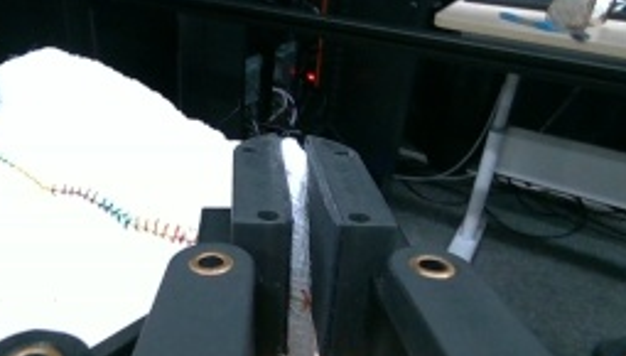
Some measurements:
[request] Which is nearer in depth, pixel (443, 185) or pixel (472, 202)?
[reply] Pixel (472, 202).
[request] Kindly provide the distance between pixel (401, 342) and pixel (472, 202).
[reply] 5.2 feet.
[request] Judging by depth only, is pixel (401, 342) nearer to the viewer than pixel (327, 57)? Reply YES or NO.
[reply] YES.
